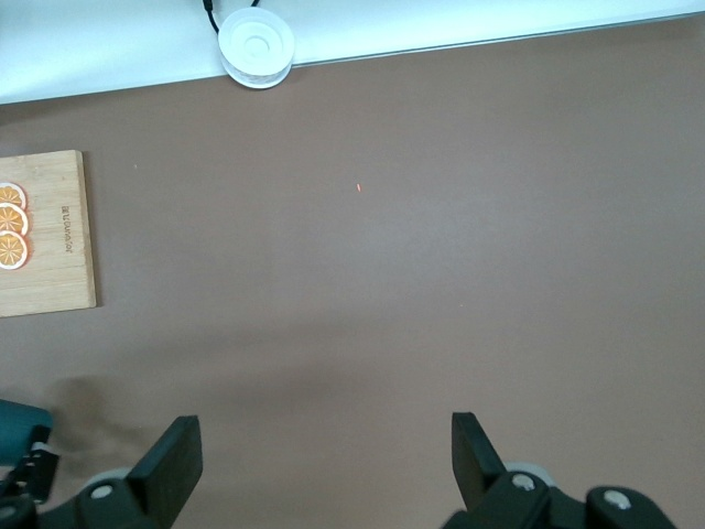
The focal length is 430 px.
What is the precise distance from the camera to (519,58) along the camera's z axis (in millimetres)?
629

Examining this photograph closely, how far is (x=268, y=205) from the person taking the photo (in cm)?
63.8

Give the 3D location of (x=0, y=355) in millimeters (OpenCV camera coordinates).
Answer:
(-544, 137, 648)

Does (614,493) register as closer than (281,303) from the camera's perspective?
Yes

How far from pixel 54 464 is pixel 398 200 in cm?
59.3

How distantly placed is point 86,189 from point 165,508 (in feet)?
2.173

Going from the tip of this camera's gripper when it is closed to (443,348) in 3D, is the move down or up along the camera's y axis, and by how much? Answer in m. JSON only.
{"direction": "down", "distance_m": 0.062}

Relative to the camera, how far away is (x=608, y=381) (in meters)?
0.619

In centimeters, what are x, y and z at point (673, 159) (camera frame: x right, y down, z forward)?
(46.8, -15.7, 62.0)

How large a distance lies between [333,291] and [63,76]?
0.529 metres

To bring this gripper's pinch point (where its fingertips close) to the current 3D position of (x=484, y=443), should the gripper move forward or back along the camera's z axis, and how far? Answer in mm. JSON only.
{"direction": "back", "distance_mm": 40}

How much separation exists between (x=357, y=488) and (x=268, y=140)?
21.12 inches

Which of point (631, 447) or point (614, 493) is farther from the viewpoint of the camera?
point (631, 447)

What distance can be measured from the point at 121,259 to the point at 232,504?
15.97 inches

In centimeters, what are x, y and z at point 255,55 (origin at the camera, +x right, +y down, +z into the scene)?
(-14.4, -30.2, 60.8)

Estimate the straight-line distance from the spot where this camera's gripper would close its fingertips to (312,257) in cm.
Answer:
48.0

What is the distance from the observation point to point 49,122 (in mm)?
650

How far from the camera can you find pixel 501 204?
62.7 centimetres

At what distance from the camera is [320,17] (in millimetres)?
629

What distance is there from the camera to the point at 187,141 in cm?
64.3

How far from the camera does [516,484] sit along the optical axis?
103 millimetres

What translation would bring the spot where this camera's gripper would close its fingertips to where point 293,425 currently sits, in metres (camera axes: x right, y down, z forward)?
(-0.081, 0.178, 0.470)

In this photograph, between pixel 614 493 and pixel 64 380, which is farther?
pixel 64 380

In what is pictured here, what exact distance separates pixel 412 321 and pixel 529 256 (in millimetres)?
197

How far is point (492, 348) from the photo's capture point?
62.5cm
